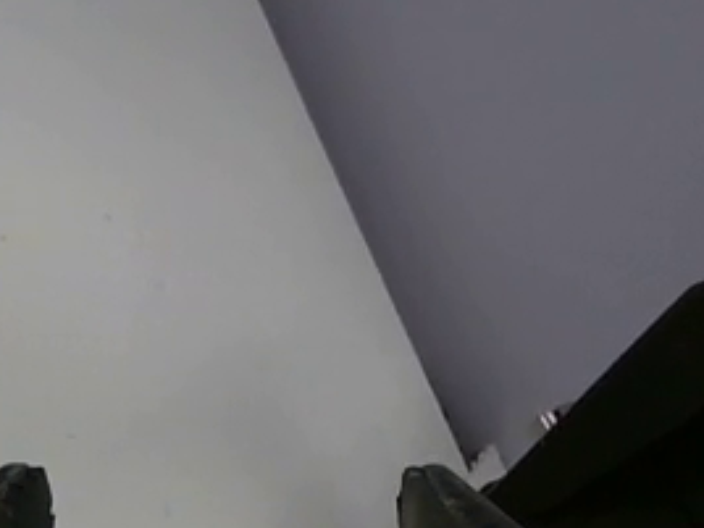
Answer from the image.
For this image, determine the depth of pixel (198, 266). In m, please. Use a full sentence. The distance from the camera to pixel (198, 266) is 0.577 m.
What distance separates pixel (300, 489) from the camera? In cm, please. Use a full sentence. In camera coordinates, pixel (300, 489) has a depth of 58.3 cm.
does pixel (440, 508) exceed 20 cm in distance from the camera no
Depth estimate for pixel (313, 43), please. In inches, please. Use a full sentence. The estimated depth of pixel (313, 43) from the camera is 33.3 in.
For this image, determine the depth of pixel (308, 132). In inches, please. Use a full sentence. From where the picture was taken, pixel (308, 132) is about 31.2 in away.
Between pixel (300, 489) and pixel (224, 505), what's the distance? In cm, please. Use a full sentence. Pixel (300, 489) and pixel (224, 505) sit about 8.1 cm from each other.
